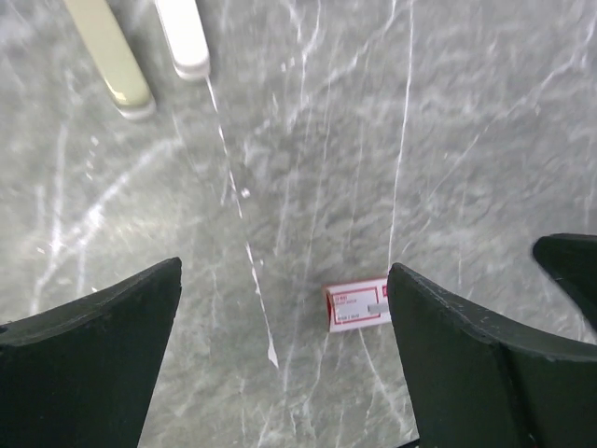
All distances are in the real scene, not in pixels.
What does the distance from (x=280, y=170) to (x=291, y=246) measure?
0.068 meters

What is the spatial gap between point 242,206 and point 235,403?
0.539 ft

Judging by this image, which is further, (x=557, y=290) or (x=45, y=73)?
(x=557, y=290)

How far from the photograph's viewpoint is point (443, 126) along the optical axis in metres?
0.364

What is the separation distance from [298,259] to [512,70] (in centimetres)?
31.0

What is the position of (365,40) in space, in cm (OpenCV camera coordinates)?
(6.6, -18.1, 35.3)

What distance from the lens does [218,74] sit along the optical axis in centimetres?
31.9

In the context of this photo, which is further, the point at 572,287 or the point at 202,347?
the point at 202,347

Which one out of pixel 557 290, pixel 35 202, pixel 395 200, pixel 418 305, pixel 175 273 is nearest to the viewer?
pixel 418 305

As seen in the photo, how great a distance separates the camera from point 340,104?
34.2 cm

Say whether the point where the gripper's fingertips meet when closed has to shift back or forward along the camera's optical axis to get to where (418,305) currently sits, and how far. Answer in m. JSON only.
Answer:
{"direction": "back", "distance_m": 0.039}

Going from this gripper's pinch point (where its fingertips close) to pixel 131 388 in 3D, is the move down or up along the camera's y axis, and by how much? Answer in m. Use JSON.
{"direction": "down", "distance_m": 0.030}

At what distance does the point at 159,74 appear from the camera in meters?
0.308

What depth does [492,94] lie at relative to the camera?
38.0 centimetres

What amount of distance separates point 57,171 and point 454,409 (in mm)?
314

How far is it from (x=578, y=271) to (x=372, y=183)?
0.663 feet

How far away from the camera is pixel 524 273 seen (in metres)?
0.371

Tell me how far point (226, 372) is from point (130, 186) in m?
0.172

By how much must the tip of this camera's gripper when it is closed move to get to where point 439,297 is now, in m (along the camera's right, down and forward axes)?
(0.047, 0.003, -0.044)

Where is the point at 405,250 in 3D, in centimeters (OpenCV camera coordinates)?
(10.2, 2.3, 34.4)

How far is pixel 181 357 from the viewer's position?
29.4cm

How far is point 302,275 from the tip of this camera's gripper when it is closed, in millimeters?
174

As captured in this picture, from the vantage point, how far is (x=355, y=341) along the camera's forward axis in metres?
0.327

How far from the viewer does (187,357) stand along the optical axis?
29.6 centimetres

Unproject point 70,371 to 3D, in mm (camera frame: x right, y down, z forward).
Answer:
(-48, 31, 77)

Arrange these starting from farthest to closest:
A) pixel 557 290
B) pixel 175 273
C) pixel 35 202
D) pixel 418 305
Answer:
1. pixel 557 290
2. pixel 35 202
3. pixel 175 273
4. pixel 418 305

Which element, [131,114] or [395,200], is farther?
[395,200]
